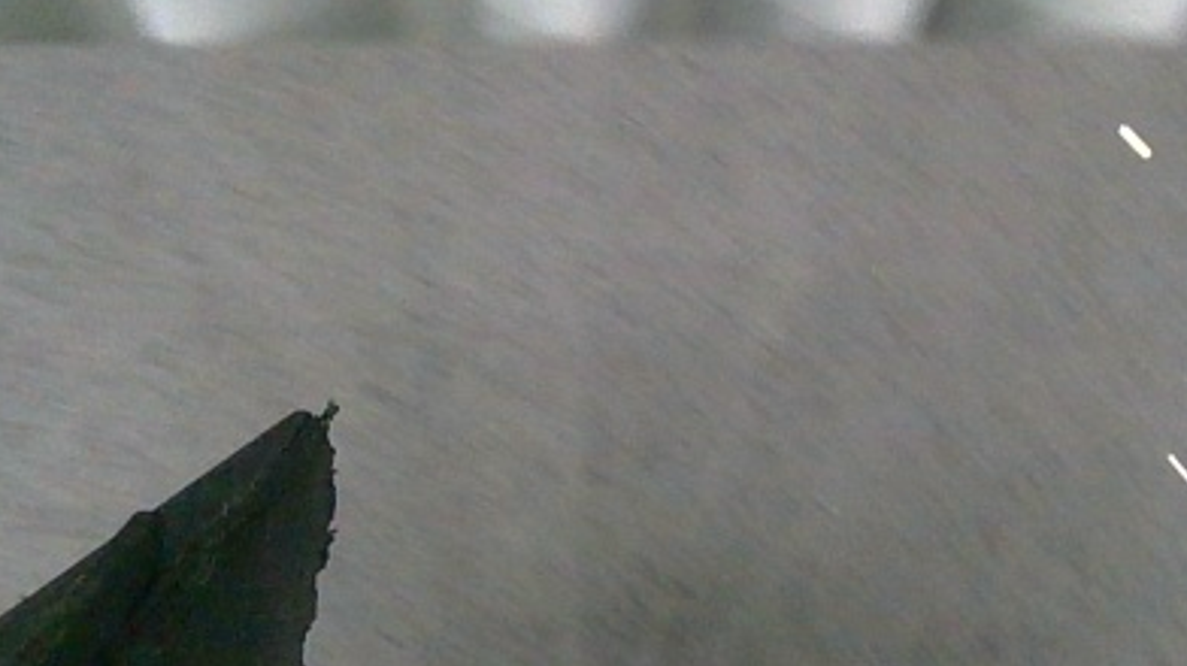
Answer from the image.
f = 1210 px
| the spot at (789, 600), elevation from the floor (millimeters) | 0 |
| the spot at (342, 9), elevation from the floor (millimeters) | 31 |
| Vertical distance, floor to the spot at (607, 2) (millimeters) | 35 |
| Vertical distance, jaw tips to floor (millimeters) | 269 |
